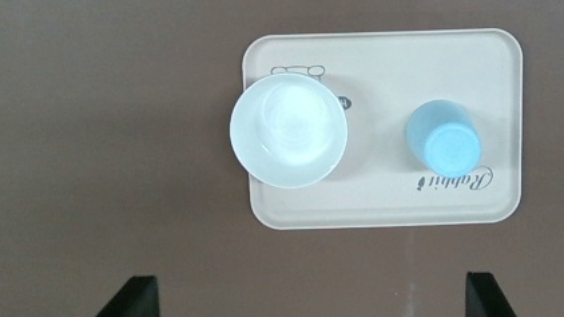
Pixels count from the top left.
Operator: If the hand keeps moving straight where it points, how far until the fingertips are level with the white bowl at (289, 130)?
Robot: 15.8 in
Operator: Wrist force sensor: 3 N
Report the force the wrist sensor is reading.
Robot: The wrist force sensor reads 3 N.
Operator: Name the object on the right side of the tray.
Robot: A light-blue cup
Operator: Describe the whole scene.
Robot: A white tray with rounded corners lies on a plain brown surface, holding a light-blue cup on its right side and a white bowl that hangs over its left edge. The tray has a rabbit-themed print that appears upside down. Two dark gripper tips show at the bottom of the picture.
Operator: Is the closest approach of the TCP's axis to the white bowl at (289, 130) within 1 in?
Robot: no
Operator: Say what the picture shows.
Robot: The picture shows a white bowl and a light-blue cup on a white tray, seen from above with a gripper's dark tips at the bottom edge.
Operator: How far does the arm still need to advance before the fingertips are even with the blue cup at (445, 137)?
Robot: 13.2 in
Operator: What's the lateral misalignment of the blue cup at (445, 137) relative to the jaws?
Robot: 4.1 in right
